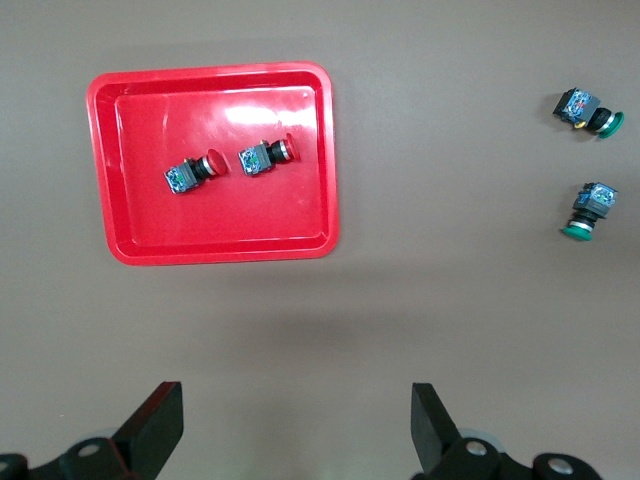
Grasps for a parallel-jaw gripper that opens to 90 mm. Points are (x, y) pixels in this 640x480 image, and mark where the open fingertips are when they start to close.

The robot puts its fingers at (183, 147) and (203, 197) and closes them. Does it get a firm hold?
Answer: Yes

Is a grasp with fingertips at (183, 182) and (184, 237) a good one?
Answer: No

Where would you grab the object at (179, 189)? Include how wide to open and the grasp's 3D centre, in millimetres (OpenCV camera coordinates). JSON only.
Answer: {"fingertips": [[188, 151], [206, 189]], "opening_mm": 59, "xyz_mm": [-180, -106, 555]}

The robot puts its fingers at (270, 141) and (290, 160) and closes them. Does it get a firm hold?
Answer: No

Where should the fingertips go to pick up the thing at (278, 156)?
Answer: [[262, 134], [277, 173]]

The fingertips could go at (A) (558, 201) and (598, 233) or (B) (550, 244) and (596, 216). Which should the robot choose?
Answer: A

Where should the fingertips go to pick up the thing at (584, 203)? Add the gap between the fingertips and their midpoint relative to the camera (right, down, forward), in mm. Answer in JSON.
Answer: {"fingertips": [[574, 239], [594, 179]], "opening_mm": 90, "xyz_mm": [381, -50, 560]}

